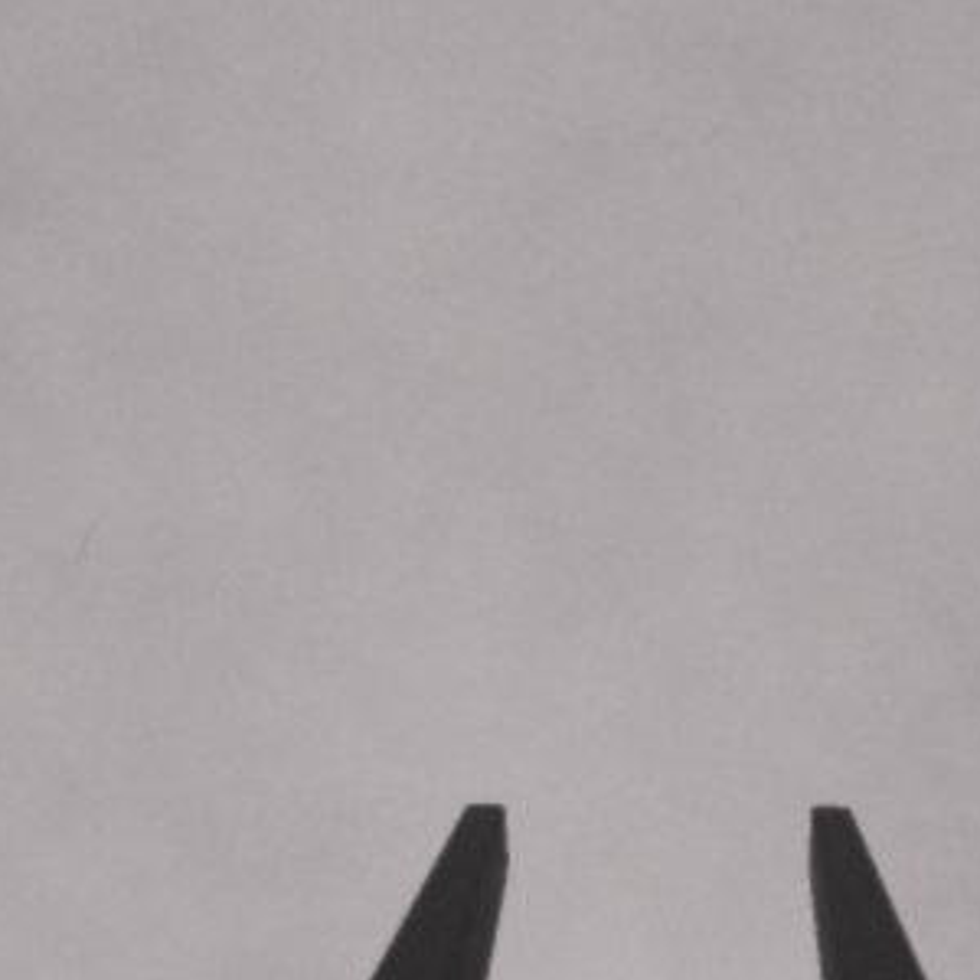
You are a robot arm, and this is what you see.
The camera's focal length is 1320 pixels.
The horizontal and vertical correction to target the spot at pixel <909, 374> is 2.6 centimeters to the right and 2.7 centimeters up.
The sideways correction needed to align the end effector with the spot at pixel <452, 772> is 2.8 centimeters to the left.
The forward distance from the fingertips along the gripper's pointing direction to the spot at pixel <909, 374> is 4.8 centimeters.
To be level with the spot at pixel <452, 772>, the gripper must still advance 5.0 centimeters.
